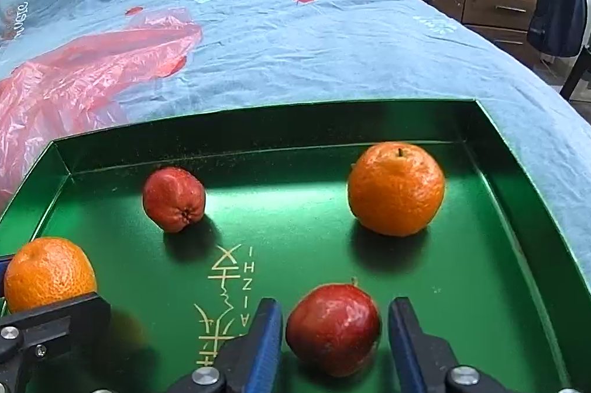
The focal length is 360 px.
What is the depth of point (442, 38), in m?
0.378
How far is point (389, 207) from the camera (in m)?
0.154
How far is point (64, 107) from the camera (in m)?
0.221
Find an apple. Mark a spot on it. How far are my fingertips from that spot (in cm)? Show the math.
Where the fingertips would meet: pixel (336, 312), depth ≈ 12.9 cm
Apple: pixel (333, 328), depth ≈ 11.3 cm
Forward = object depth − fingertip depth = 11.3 − 12.9 = -1.6 cm
Right of the fingertips ≈ -0.1 cm
Down from the fingertips ≈ 0.1 cm
Total distance = √(forward² + right² + down²) = √((-1.6)² + (-0.1)² + 0.1²) = 1.6 cm
